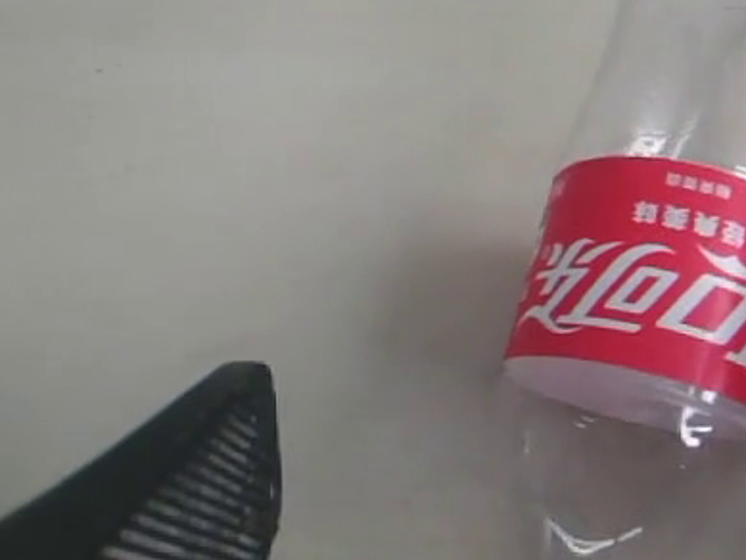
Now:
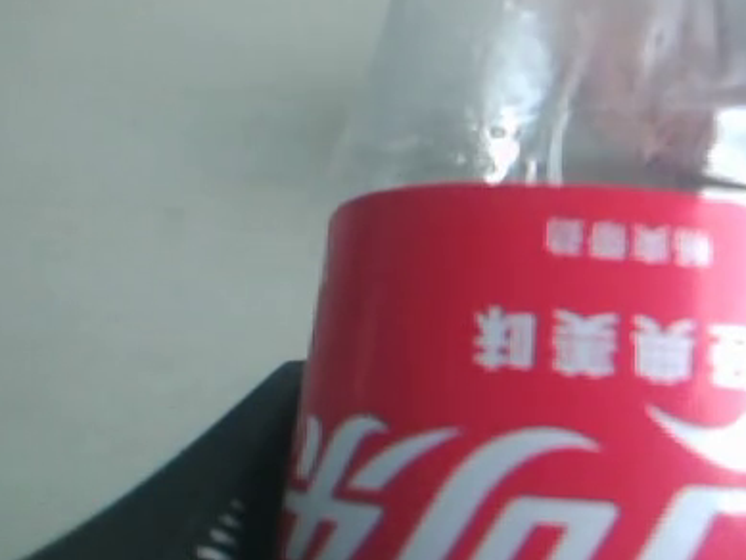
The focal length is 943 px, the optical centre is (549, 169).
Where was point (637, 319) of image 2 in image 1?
moved
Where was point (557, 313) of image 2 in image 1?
moved
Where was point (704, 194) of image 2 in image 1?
moved
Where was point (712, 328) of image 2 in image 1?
moved
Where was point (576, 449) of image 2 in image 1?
moved
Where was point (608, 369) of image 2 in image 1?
moved
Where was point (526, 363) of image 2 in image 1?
moved
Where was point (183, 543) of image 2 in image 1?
on the gripper
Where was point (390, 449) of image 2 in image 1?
moved
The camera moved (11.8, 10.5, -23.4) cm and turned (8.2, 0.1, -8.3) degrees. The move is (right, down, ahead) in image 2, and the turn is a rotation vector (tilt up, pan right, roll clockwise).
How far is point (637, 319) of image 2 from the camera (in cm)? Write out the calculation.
In image 1: it moved, so can't triangulate
Estimated depth: about 7.5 cm
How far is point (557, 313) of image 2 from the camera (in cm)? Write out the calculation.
In image 1: it moved, so can't triangulate
Estimated depth: about 7.6 cm
